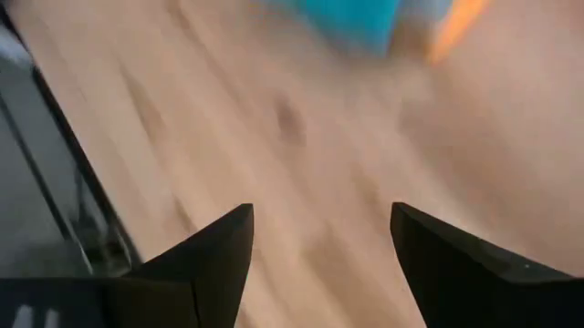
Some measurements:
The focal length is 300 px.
How far off is point (114, 136) from point (560, 185)? Give it in millimeters. No need to be exact. Answer: Around 427 mm
depth check: point (353, 203) vs point (114, 136), which is farther Answer: Point (114, 136)
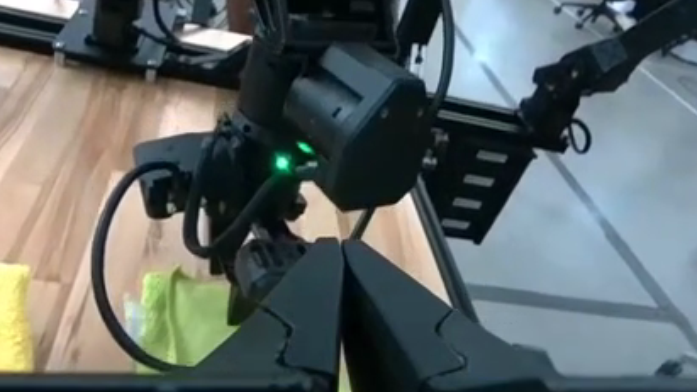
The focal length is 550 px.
How far off is point (292, 170) from point (601, 250)? Give it in millimeters. No need to be exact. Answer: Around 2372 mm
depth check: point (628, 314) vs point (406, 0), which is farther Answer: Point (628, 314)
